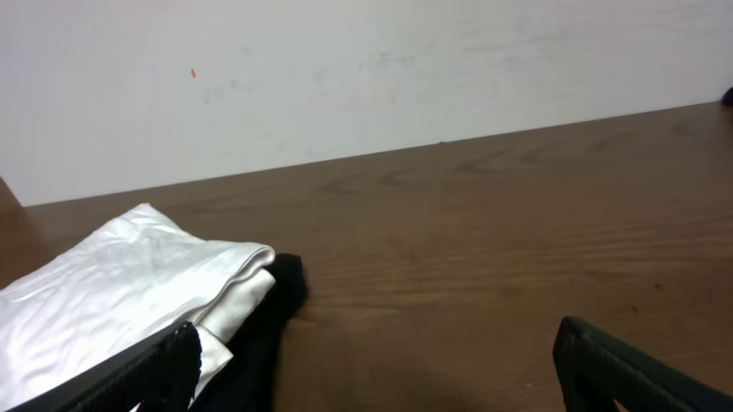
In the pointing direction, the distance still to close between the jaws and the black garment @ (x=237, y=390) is 9 centimetres.
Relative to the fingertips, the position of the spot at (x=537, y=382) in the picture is lower.
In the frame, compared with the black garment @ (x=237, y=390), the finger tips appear higher.
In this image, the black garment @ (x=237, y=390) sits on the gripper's left.
